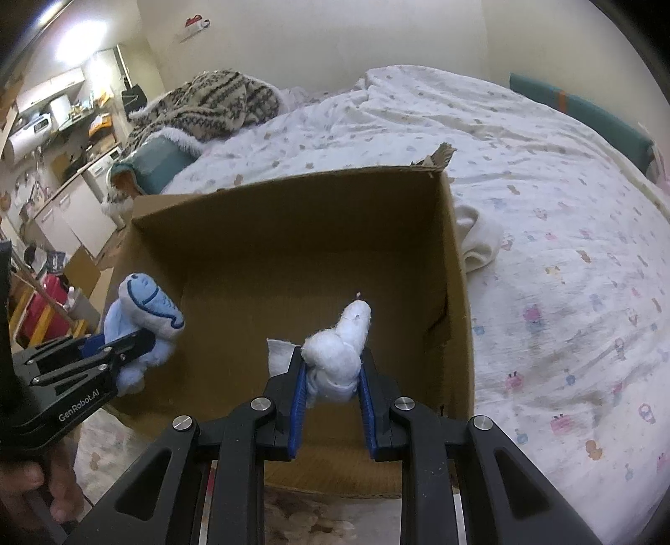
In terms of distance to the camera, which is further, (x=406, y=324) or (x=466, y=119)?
(x=466, y=119)

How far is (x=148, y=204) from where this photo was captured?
8.56 inches

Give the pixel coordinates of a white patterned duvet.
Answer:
(565,235)

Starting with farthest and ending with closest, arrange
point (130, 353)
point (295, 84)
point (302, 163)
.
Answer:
1. point (295, 84)
2. point (302, 163)
3. point (130, 353)

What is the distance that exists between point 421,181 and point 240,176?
47.8 cm

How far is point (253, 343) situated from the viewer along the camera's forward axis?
0.233 metres

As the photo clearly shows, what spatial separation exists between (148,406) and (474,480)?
0.277 meters

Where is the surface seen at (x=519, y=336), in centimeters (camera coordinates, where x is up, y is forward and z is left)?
(-4.4, 19.9, -18.0)

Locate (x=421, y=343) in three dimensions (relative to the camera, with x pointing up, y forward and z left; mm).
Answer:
(-44, 203, -73)

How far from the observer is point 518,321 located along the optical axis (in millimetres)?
206

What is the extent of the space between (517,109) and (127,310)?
3.878ft

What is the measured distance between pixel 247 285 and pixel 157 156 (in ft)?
1.591

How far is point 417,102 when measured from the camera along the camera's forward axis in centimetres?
81.5

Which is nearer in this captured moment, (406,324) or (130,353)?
(130,353)

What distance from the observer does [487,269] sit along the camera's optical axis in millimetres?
251

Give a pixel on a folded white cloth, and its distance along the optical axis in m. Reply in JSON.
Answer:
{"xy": [478, 243], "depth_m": 0.217}

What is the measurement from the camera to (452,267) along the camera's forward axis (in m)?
0.128

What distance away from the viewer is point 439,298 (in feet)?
0.554

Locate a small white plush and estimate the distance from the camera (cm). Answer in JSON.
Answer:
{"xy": [339, 348], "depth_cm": 9.8}

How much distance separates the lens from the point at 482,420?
6.3 centimetres
